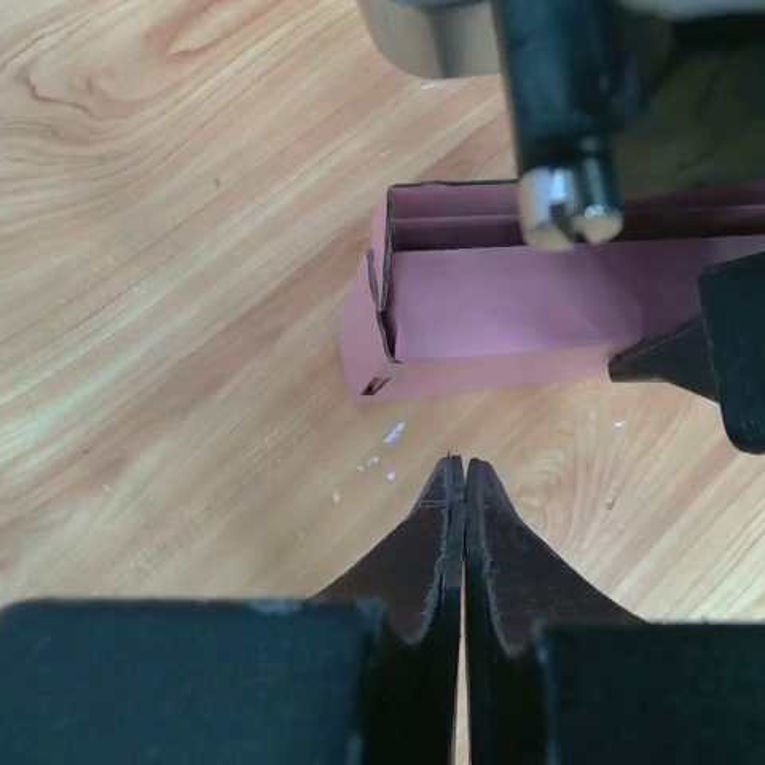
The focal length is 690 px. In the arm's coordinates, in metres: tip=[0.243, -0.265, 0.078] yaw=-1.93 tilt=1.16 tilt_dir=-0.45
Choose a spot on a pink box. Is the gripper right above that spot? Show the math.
Pink box: pixel (480, 311)
Where the gripper would land: (417, 501)
Gap right in the picture ≈ 0.002 m
Gap up in the picture ≈ 0.034 m
Picture right, in the arm's axes = (cos(yaw), sin(yaw)) = (cos(-1.93), sin(-1.93)) = (-0.352, -0.936)
Picture up, in the arm's axes = (-sin(yaw), cos(yaw)) = (0.936, -0.352)
Move = gap right × picture right + gap up × picture up = 0.002 × (-0.352, -0.936) + 0.034 × (0.936, -0.352) = (0.031, -0.014) m
Target = tip + move = (0.243, -0.265) + (0.031, -0.014) = (0.274, -0.279) m
Distance to move = √(0.031² + (-0.014)²) = 0.034 m
Lined up (within 0.02 m)? 0.034 ≥ 0.02, so no
